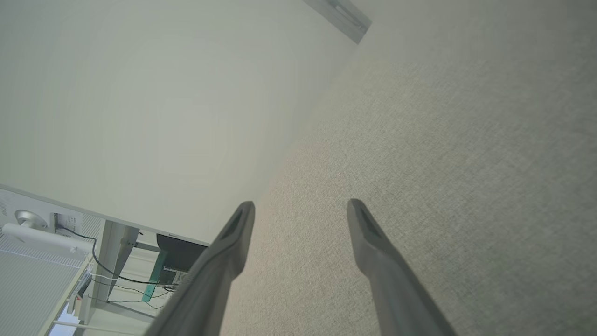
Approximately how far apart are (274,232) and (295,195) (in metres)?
0.068

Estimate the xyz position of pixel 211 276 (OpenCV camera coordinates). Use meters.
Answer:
(-0.028, 0.028, 0.072)

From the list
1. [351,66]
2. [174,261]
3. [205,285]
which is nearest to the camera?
[205,285]

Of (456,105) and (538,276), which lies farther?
(456,105)

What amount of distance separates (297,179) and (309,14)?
1.638 feet

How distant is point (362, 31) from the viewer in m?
0.622

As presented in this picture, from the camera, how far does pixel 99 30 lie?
1.740 ft

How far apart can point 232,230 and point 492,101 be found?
176mm

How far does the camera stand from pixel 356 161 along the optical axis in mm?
237

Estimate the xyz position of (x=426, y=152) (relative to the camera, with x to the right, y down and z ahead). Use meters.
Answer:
(0.096, -0.026, 0.171)

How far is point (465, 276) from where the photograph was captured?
0.380 ft

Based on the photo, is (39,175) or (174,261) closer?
(39,175)

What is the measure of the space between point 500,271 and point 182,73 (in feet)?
2.460

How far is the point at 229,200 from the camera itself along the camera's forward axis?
0.862m

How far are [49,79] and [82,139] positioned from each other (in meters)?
0.173

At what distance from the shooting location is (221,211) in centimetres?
88.3

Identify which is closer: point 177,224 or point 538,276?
point 538,276

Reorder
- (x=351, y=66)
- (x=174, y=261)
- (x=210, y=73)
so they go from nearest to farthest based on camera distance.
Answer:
(x=351, y=66), (x=210, y=73), (x=174, y=261)

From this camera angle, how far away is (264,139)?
2.469 ft

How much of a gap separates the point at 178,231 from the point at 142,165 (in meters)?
0.293

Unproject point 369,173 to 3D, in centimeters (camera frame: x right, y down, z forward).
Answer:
(6.6, -1.2, 21.4)

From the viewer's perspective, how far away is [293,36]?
612 mm

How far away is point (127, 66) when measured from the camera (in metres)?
0.588
